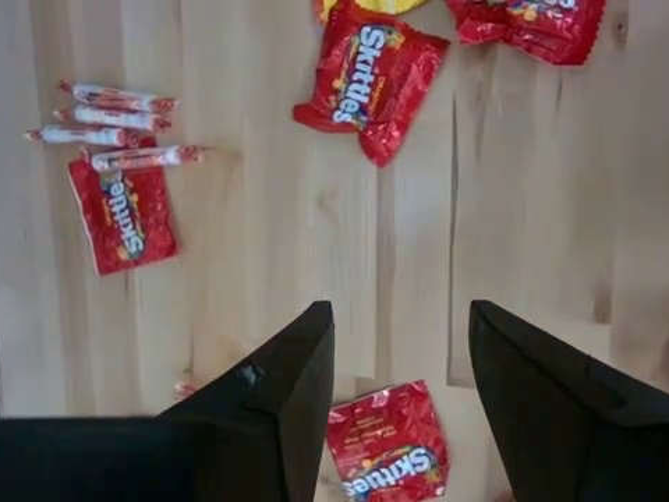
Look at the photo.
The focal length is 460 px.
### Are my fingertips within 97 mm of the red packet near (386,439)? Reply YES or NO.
NO

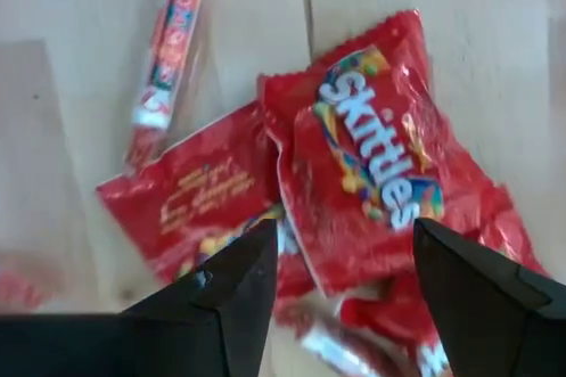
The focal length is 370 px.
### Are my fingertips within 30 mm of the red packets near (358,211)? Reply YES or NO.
YES

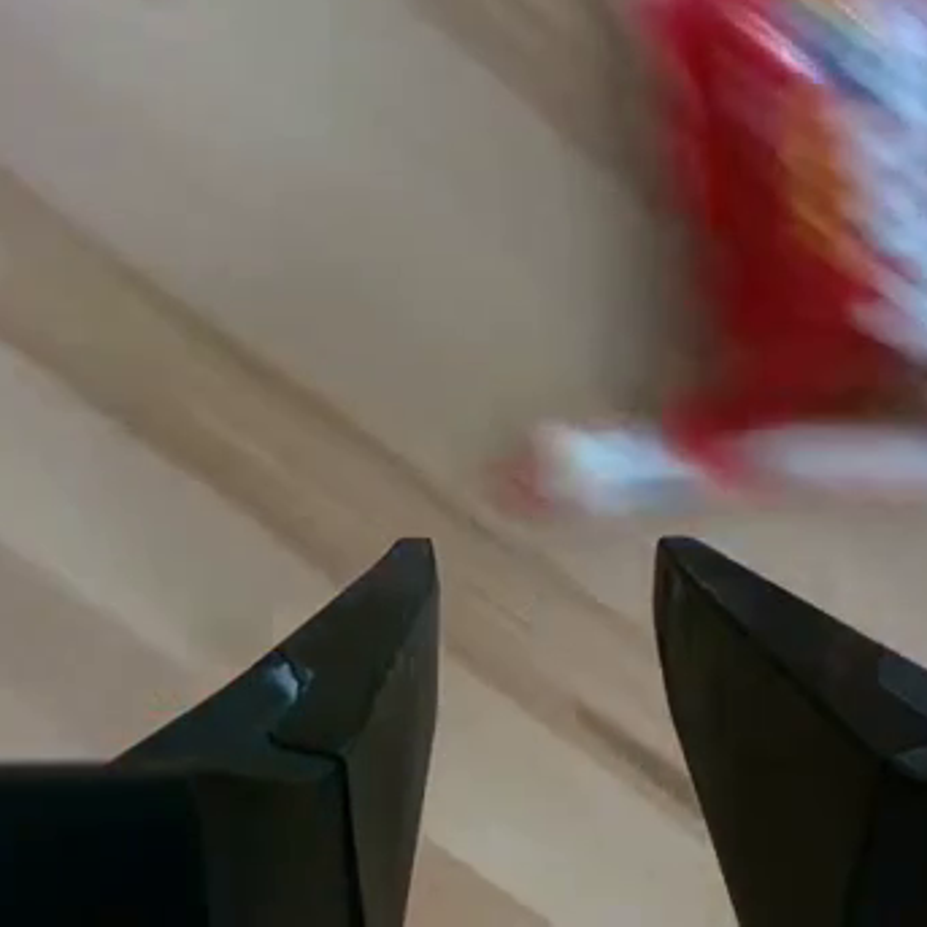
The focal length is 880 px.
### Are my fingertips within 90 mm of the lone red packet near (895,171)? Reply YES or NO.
YES

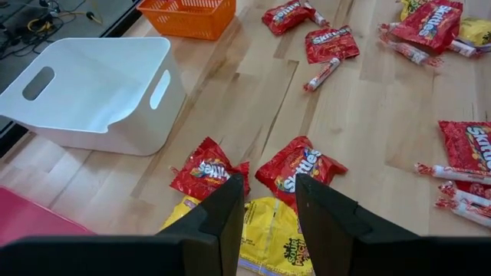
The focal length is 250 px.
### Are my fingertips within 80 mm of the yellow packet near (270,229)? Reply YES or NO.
NO

